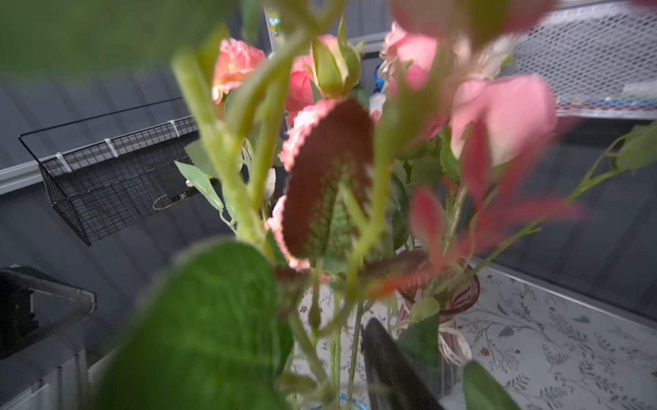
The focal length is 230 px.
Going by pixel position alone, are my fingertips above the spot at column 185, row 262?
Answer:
no
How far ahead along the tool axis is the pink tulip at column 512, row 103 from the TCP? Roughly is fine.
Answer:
0.07 m
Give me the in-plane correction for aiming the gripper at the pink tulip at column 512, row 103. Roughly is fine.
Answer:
right by 0.10 m / up by 0.08 m
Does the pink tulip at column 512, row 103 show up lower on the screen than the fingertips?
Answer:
no
